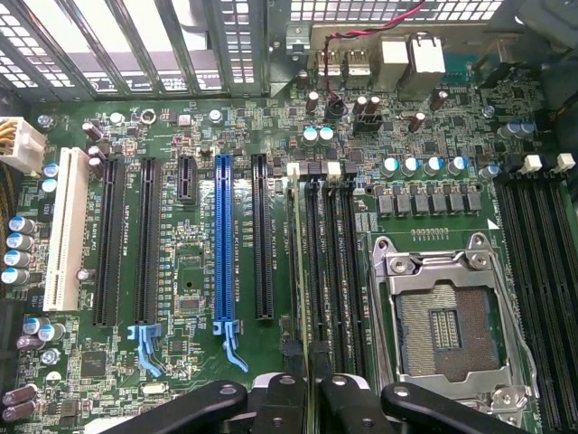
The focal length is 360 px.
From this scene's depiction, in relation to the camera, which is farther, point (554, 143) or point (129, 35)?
point (554, 143)

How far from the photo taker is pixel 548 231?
0.663ft

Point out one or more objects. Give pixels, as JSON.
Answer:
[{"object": "ram", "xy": [311, 385]}]

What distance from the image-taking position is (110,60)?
18.3 cm

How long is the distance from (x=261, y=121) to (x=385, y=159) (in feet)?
0.253

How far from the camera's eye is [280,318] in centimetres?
18.6

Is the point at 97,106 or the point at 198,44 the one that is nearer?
the point at 198,44

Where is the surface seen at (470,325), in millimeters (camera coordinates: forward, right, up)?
(187, 96, -55)

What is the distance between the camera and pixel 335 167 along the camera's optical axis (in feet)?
0.618

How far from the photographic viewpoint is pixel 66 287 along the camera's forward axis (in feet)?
0.568

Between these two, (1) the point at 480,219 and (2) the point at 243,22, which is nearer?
(2) the point at 243,22

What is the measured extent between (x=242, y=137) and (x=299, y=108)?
0.130 ft

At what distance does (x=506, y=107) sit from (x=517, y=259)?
0.099 meters

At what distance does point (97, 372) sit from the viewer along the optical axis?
175 mm

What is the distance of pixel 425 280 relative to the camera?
187 mm

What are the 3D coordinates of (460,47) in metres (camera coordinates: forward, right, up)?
(0.210, 0.102, 0.103)

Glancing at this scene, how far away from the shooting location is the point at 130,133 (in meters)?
0.208
